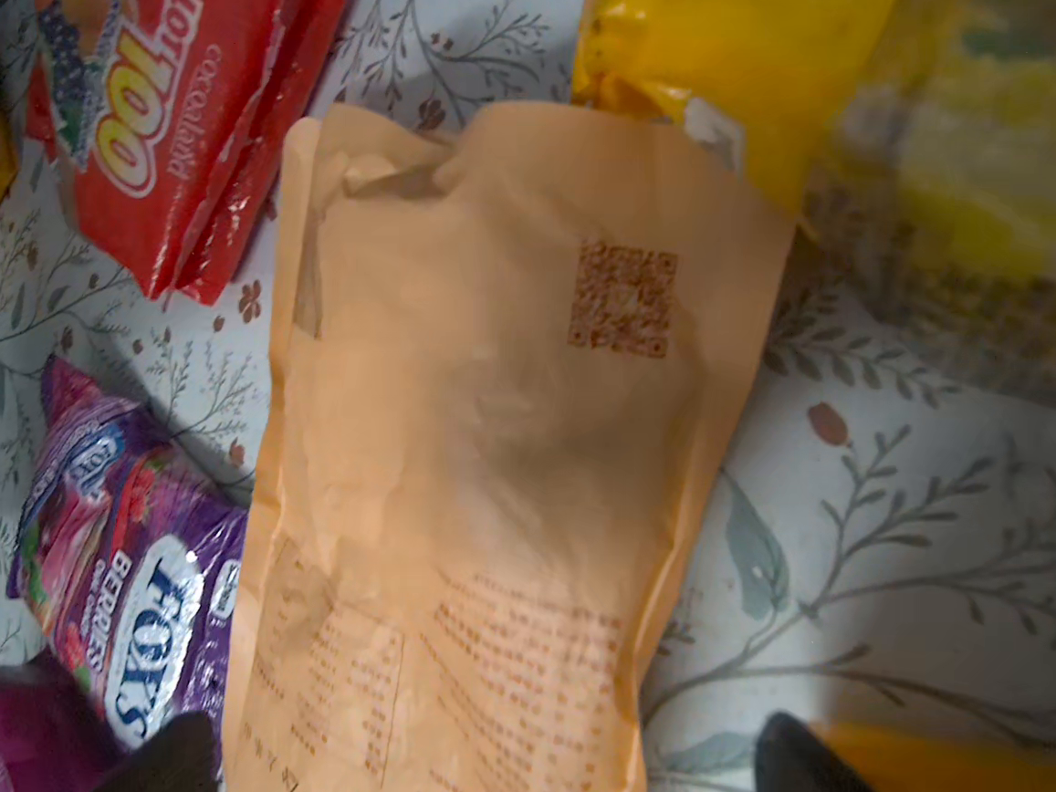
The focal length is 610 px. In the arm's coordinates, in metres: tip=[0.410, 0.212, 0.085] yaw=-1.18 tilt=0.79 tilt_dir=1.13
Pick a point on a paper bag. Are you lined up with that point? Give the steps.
Paper bag: at (526, 290)
Where the gripper would land if it went straight down: (598, 662)
Gap right in the picture ≈ -0.008 m
Gap up in the picture ≈ 0.075 m
Picture right, in the arm's axes = (cos(yaw), sin(yaw)) = (cos(-1.18), sin(-1.18)) = (0.381, -0.925)
Picture up, in the arm's axes = (-sin(yaw), cos(yaw)) = (0.925, 0.381)
Move = gap right * picture right + gap up * picture up = -0.008 * (0.381, -0.925) + 0.075 * (0.925, 0.381) = (0.066, 0.036) m
Goal = tip + move = (0.410, 0.212) + (0.066, 0.036) = (0.476, 0.248) m
Length of the move = sqrt(0.066^2 + 0.036^2) = 0.075 m
Lined up (within 0.02 m)? 0.075 >= 0.02, so no
